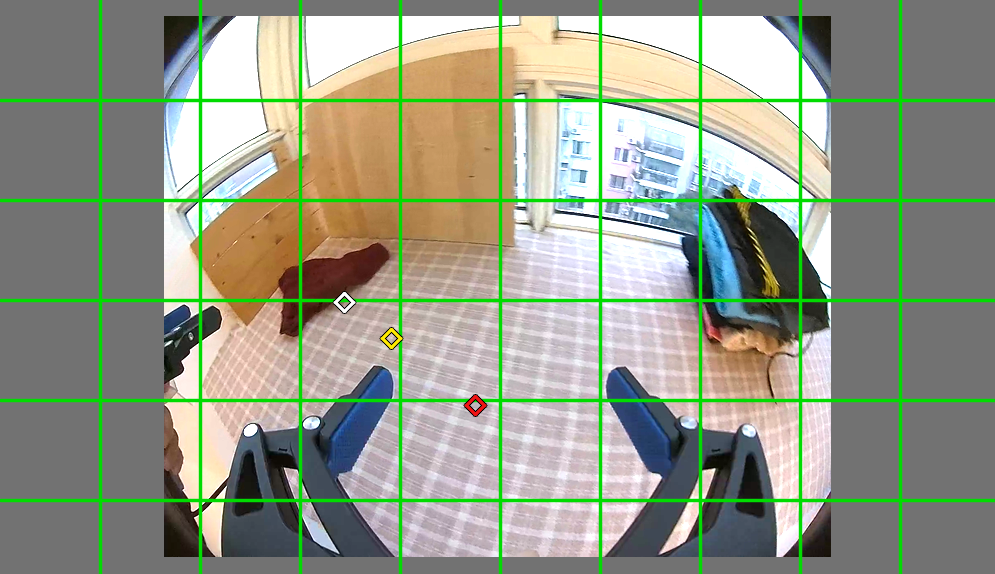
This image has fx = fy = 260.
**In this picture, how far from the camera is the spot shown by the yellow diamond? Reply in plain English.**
I'd estimate 38.5 centimetres.

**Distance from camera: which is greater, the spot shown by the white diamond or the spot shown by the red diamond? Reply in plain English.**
The spot shown by the white diamond.

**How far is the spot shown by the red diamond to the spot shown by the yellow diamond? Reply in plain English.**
About 17.7 centimetres apart.

